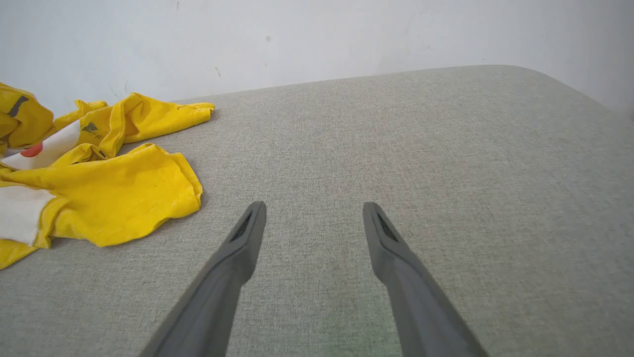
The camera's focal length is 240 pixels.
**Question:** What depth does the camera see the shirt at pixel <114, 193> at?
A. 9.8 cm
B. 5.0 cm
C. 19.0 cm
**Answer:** C. 19.0 cm

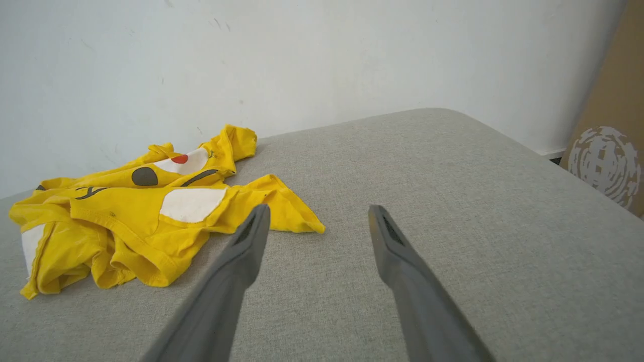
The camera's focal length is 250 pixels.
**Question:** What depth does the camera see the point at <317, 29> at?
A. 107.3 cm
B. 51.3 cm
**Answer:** B. 51.3 cm

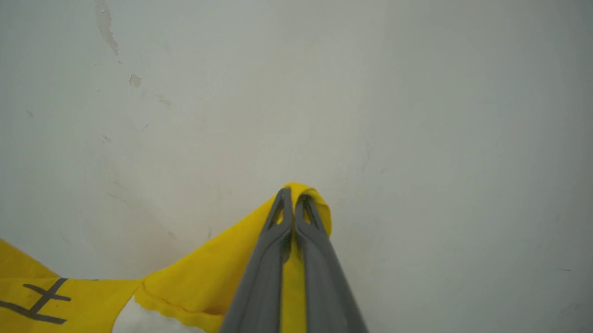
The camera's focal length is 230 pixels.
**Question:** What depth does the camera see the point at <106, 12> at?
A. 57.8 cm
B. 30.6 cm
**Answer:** B. 30.6 cm

